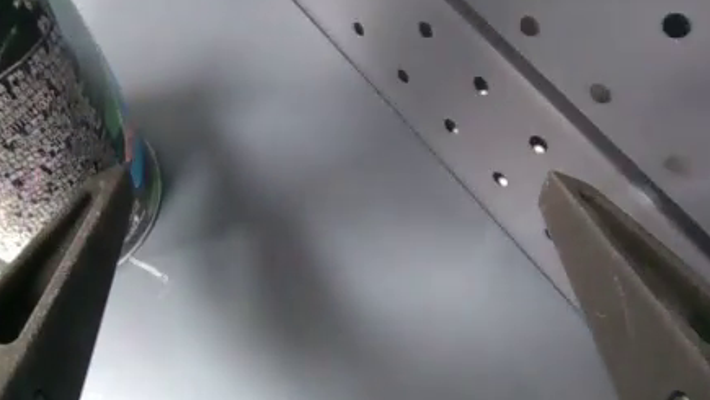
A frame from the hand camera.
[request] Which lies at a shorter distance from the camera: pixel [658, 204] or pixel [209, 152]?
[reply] pixel [658, 204]
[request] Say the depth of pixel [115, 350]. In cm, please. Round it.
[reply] roughly 16 centimeters
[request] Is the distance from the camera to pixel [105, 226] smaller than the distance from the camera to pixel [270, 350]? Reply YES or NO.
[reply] YES
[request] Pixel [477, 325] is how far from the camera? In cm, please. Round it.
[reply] roughly 18 centimeters
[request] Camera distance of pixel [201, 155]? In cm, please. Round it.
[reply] roughly 19 centimeters
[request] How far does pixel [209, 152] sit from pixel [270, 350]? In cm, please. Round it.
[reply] roughly 7 centimeters
